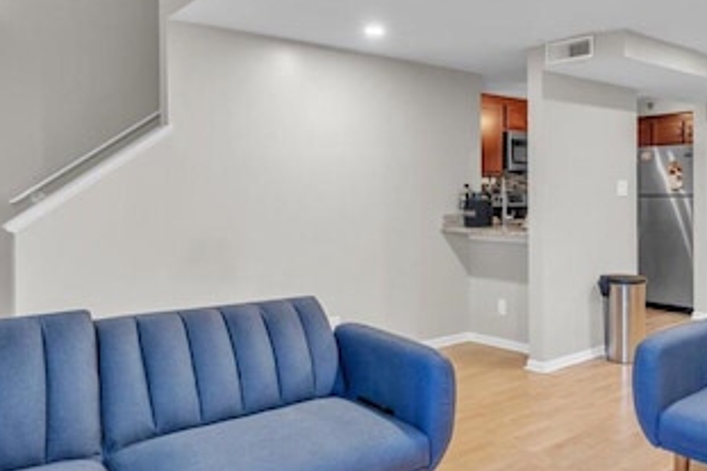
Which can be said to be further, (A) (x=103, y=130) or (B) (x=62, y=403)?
(A) (x=103, y=130)

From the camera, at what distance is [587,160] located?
4.48 m

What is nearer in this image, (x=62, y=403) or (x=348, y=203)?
(x=62, y=403)

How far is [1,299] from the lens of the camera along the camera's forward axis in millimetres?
4528

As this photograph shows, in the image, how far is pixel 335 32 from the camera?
4.14 meters

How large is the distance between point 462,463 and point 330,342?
921 mm

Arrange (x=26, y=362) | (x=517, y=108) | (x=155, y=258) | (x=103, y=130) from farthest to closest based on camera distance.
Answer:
(x=517, y=108) > (x=103, y=130) > (x=155, y=258) > (x=26, y=362)

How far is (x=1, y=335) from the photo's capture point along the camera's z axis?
2360 millimetres

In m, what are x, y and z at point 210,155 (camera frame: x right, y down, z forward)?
(-0.82, -0.50, 4.14)

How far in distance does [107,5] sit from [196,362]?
314 centimetres

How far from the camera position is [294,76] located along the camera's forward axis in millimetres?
4421

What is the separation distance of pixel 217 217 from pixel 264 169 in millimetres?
435

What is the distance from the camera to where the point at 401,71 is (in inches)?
192

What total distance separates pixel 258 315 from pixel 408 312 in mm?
2444

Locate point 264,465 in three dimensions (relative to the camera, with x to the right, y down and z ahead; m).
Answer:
(-0.24, 0.69, 2.08)

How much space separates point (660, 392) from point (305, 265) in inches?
106

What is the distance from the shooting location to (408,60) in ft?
16.0

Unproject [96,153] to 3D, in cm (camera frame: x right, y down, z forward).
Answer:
(-161, -56, 465)

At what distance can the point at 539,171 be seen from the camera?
4227 mm

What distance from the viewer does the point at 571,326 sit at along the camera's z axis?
14.6ft

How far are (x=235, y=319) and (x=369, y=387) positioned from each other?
1.93ft

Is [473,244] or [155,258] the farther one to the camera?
[473,244]

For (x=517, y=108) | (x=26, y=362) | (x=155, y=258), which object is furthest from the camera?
(x=517, y=108)
